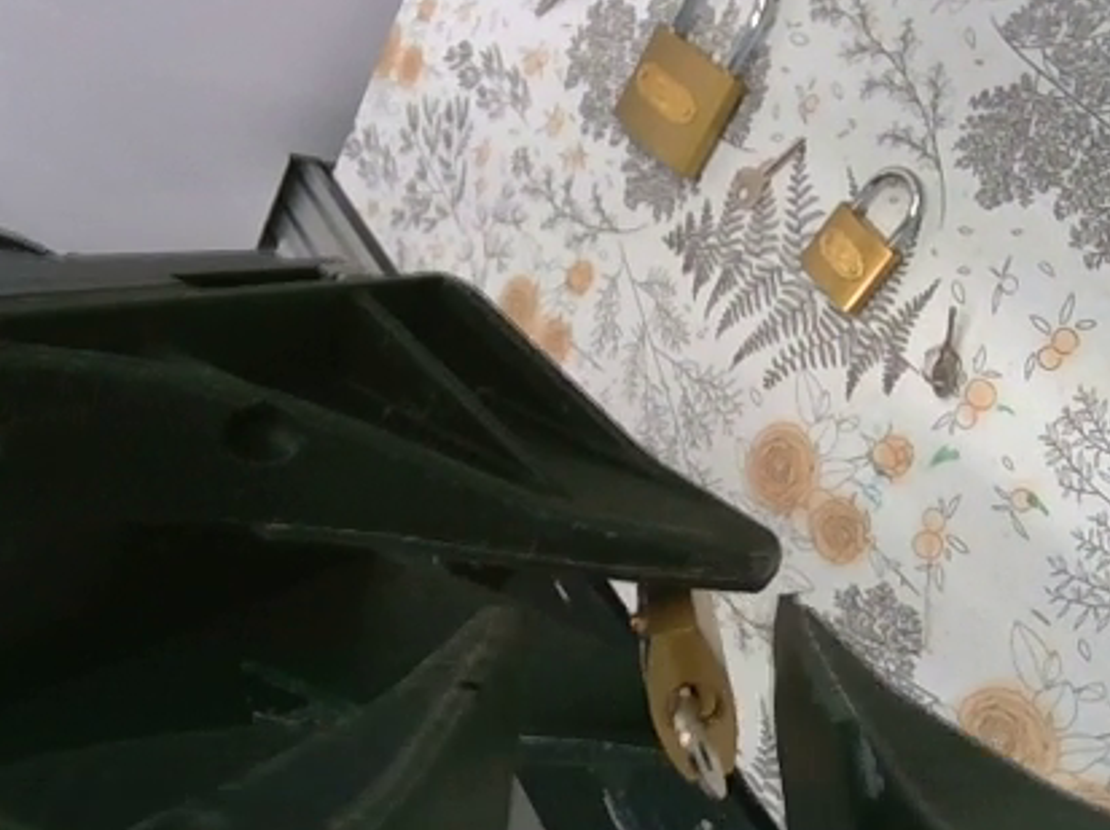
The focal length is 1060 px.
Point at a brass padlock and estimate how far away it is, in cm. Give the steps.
Pixel: (847, 261)
Edge pixels: (823, 289), (916, 177)
Span in the image = sqrt((916 - 823)^2 + (289 - 177)^2) = 146 px
True span ≈ 5.6 cm
Depth = focal length * true span / span in the image = 1060 * 5.6 / 146 = 40.7 cm
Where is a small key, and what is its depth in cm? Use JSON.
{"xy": [751, 181], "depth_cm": 48.1}
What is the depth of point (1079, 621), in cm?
36.5
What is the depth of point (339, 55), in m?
0.768
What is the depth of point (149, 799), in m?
0.146
